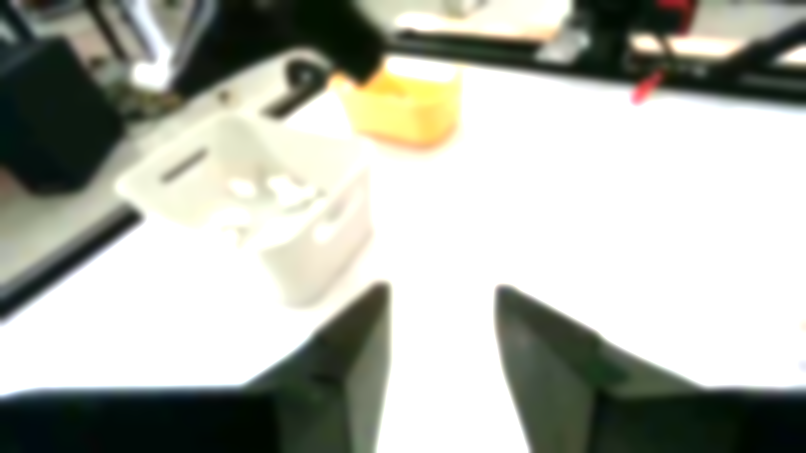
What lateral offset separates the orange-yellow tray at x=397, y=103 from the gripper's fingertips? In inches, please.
left: 0.9 inches
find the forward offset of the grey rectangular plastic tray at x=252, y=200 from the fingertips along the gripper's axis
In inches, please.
12.5 inches
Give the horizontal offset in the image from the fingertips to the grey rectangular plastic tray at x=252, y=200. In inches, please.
left: 6.8 inches
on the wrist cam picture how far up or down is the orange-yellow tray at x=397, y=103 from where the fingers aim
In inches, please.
up: 1.3 inches
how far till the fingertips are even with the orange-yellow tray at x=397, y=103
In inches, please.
14.3 inches
